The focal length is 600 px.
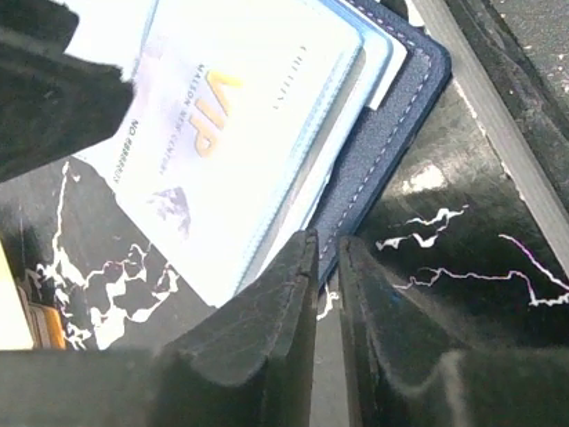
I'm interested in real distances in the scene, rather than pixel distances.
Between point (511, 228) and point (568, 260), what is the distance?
1.3 centimetres

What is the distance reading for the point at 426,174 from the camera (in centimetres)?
13.7

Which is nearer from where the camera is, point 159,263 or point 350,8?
point 350,8

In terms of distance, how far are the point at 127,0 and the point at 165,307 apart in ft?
0.346

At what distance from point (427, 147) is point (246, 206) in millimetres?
52

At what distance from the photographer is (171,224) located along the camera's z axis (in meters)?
0.185

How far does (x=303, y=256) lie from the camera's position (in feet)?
0.422

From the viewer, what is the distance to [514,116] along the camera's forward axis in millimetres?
130

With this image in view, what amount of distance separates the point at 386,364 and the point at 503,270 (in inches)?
2.72

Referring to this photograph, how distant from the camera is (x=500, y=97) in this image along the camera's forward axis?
5.18 inches

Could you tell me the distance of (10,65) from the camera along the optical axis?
0.358ft

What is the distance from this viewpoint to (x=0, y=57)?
107 millimetres

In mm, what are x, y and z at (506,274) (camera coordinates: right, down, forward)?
(49, 14, 130)

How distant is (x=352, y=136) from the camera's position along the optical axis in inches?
5.59

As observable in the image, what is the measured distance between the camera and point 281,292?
10.4 centimetres

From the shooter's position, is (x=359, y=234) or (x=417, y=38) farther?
(x=359, y=234)

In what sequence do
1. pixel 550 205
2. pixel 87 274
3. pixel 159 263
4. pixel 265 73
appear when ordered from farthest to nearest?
1. pixel 87 274
2. pixel 159 263
3. pixel 265 73
4. pixel 550 205

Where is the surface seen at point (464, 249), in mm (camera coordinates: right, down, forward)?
(42, 8, 135)

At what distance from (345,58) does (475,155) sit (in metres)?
0.036

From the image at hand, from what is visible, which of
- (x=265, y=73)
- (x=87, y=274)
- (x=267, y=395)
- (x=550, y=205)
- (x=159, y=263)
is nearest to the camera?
(x=267, y=395)

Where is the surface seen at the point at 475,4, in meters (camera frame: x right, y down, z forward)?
(0.044, -0.047, 0.130)

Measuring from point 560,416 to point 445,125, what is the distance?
4.22 inches

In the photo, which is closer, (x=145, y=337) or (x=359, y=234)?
(x=359, y=234)
